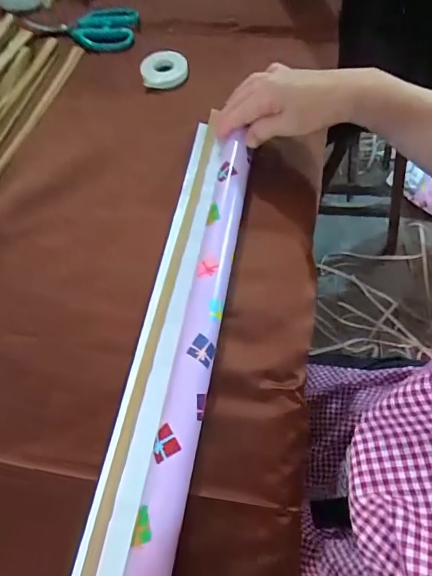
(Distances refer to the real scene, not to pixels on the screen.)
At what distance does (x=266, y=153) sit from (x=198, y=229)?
0.376 ft

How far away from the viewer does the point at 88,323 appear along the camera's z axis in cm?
39.1

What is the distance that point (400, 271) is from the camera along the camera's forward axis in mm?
1279

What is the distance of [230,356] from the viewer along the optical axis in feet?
1.177

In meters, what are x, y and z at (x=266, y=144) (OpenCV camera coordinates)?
(0.052, -0.149, 0.444)

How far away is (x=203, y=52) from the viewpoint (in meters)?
0.635

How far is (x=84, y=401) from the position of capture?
0.357 metres

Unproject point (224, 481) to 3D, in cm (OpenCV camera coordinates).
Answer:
(0.6, 14.1, 31.5)

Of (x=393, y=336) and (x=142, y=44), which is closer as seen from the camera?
(x=142, y=44)

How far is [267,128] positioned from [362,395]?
1.033ft

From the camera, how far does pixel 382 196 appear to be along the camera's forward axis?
114.1 cm

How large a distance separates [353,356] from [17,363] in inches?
37.48

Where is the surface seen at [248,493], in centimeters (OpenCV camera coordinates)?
(2.4, 14.9, 31.3)

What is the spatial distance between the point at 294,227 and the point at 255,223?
0.156 ft

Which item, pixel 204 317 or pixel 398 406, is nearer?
pixel 398 406

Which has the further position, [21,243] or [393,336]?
[393,336]

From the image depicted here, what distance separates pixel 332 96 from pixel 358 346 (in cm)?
89.7

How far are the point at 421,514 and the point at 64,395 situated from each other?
0.885 feet

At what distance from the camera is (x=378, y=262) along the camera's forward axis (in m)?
1.297

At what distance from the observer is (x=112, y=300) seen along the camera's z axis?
40.9cm

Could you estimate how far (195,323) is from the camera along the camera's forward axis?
1.148 feet

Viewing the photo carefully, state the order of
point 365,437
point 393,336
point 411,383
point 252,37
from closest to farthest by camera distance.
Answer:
point 411,383 → point 365,437 → point 252,37 → point 393,336

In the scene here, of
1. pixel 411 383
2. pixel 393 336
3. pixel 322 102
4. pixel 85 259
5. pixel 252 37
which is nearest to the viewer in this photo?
pixel 411 383
